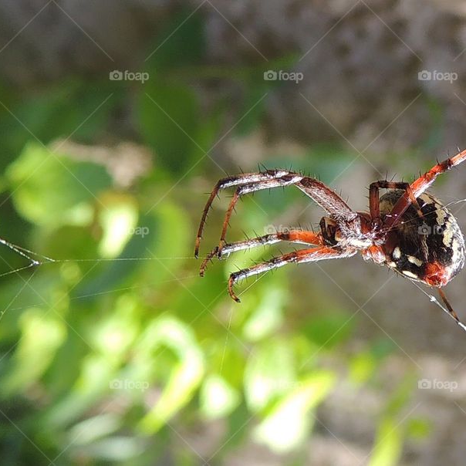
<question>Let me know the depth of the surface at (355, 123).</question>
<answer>19.6 centimeters.</answer>
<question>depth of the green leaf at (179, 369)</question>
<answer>15.9 centimeters.</answer>
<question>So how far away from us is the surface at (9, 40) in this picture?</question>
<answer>18.8 centimeters.</answer>
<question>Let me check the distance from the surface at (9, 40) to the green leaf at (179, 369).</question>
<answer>10.8 centimeters.</answer>
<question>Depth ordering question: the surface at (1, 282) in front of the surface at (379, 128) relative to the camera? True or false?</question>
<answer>True.</answer>
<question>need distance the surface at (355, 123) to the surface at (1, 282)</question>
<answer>11.1 centimeters.</answer>
